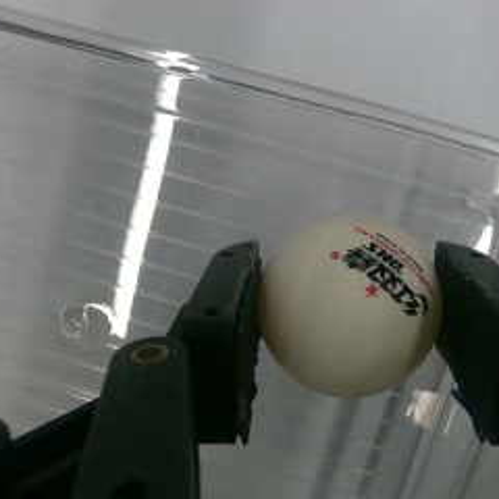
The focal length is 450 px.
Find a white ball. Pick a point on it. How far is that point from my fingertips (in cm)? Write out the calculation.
Where the fingertips would meet: pixel (346, 279), depth ≈ 11.4 cm
White ball: pixel (348, 287), depth ≈ 7.2 cm
Ahead = object depth - fingertip depth = 7.2 - 11.4 = -4.2 cm
Right of the fingertips ≈ -0.3 cm
Down from the fingertips ≈ -0.1 cm
Straight-line distance = sqrt(ahead^2 + right^2 + down^2) = sqrt((-4.2)^2 + (-0.3)^2 + (-0.1)^2) = 4.2 cm
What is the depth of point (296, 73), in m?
0.15
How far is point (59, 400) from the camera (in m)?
0.17
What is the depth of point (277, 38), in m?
0.14
